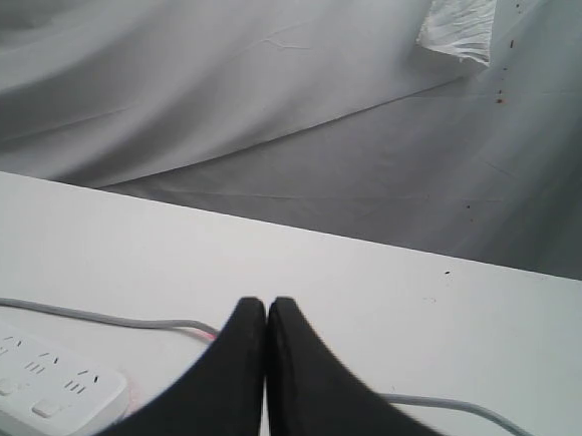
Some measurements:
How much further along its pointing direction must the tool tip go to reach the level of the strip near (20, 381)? 0.208 m.
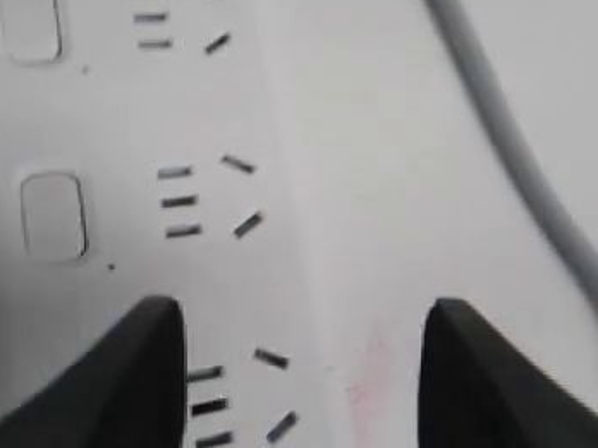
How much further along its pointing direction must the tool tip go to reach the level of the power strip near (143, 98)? 0.078 m.
